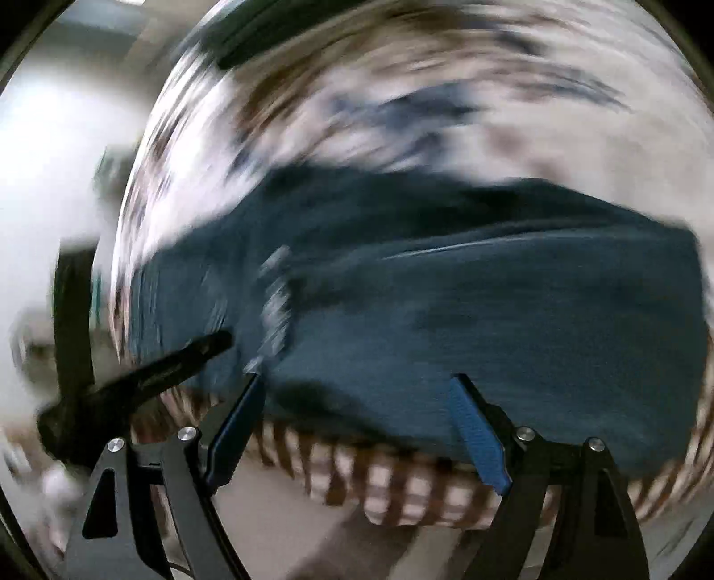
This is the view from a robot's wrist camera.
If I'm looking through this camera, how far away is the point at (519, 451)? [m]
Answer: 0.063 metres
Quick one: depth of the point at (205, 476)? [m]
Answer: 0.055 metres
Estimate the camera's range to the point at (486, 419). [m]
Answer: 0.077 metres
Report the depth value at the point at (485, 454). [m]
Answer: 0.070 metres
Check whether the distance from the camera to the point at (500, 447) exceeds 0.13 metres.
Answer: no
